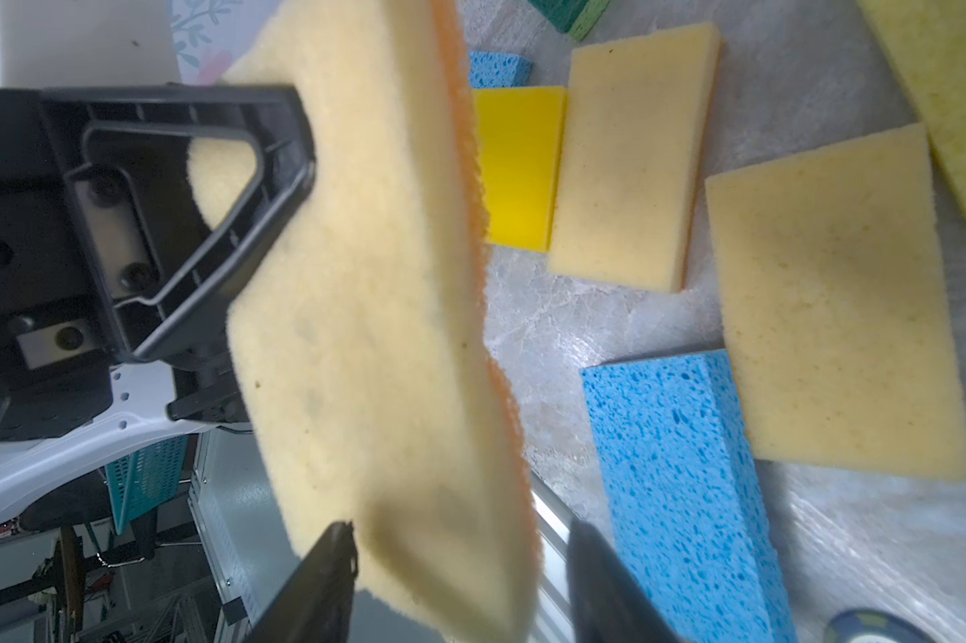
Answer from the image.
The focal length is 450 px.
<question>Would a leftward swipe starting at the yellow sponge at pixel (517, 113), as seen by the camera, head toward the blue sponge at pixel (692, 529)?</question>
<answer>no</answer>
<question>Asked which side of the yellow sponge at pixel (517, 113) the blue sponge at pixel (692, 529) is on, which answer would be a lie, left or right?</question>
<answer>left</answer>
